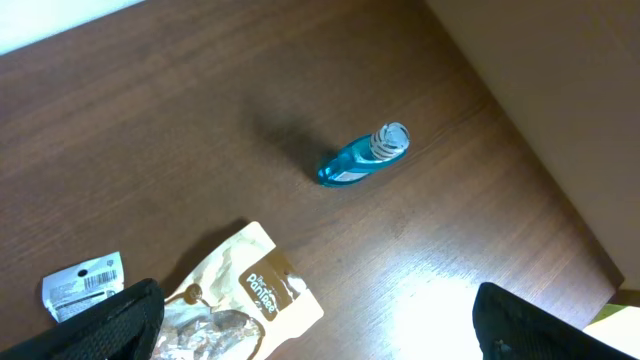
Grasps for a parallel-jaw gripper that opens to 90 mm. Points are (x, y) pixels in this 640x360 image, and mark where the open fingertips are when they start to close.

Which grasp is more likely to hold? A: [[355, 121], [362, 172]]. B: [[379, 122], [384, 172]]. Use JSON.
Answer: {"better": "B", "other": "misses"}

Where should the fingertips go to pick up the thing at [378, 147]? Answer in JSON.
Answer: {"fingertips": [[371, 119], [379, 175]]}

